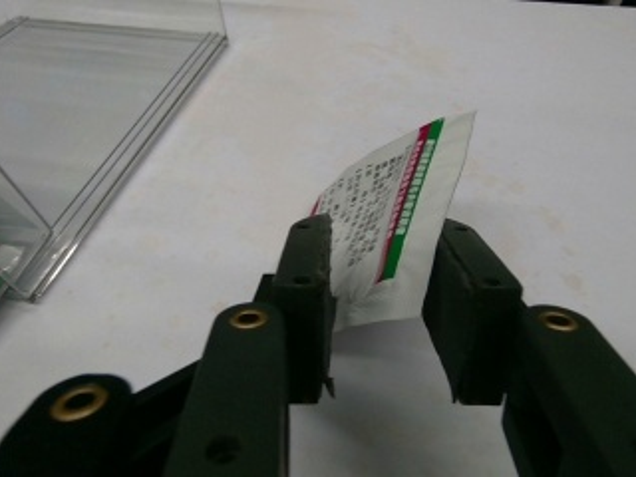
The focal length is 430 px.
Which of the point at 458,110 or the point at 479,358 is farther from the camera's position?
the point at 458,110

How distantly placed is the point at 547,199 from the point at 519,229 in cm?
2.3

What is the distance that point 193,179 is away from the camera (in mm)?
193

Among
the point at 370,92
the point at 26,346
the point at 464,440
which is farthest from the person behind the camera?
the point at 370,92

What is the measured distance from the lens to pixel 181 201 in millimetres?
185

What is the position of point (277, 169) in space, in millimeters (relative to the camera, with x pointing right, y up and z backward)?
(-18, 31, -194)

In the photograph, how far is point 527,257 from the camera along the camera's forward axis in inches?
6.23

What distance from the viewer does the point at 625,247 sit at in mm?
158

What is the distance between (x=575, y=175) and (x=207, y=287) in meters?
0.161

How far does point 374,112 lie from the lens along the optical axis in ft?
0.712

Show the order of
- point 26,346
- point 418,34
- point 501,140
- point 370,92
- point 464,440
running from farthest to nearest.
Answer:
1. point 418,34
2. point 370,92
3. point 501,140
4. point 26,346
5. point 464,440

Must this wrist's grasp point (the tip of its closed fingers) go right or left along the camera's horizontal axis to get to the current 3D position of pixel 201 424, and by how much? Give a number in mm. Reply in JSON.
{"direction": "left", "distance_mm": 29}

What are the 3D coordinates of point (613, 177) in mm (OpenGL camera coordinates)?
(130, 27, -181)

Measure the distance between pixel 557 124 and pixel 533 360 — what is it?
0.594 feet

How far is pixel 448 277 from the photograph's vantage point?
8.4 cm

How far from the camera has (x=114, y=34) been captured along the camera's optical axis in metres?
0.274

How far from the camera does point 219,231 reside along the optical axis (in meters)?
0.174

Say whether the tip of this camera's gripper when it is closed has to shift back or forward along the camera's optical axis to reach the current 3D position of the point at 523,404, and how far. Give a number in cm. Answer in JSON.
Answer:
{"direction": "back", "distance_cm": 4.3}

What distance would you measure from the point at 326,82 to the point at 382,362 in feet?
0.525

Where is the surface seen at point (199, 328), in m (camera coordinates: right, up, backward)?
(-0.040, -0.030, -0.148)

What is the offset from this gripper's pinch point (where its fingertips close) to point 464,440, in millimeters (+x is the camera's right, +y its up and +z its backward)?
(26, -51, -9)

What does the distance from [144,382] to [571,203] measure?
0.570 feet

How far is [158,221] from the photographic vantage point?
0.586 ft

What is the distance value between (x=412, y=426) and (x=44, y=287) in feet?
0.446

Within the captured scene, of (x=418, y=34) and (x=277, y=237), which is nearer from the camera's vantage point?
(x=277, y=237)

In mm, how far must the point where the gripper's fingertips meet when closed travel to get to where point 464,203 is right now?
81

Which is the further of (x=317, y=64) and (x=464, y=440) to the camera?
(x=317, y=64)
